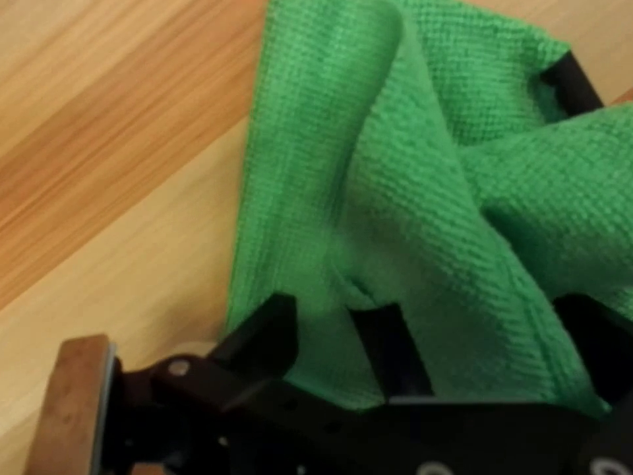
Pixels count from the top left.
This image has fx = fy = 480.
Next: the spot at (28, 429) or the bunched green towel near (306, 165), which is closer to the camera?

The bunched green towel near (306, 165) is closest.

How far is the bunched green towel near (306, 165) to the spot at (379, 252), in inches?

1.4 in

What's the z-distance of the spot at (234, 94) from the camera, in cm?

Approximately 14.4 cm.

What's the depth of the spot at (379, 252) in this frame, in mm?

Somewhere near 125 mm.

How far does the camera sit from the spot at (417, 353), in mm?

Somewhere near 131 mm.

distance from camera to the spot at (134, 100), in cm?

Looks like 14.2 cm.

